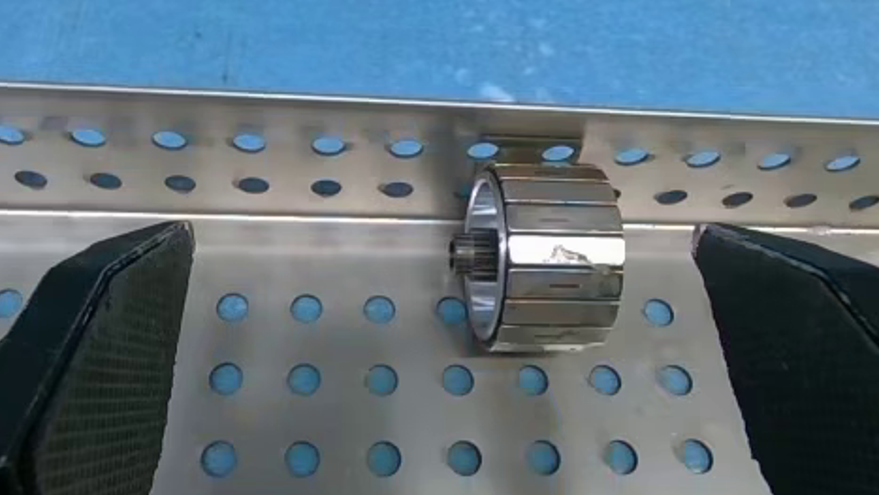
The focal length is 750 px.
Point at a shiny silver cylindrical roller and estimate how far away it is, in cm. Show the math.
Location: (539, 253)
Edge pixels: (537, 164), (537, 351)
Apparent span = 351 - 164 = 187 px
Physical span ≈ 3.3 cm
Distance from the camera = focal length × physical span / apparent span = 750 × 3.3 / 187 = 13.2 cm
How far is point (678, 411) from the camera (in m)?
0.141
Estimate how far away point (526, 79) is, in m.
0.182
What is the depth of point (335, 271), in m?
0.150
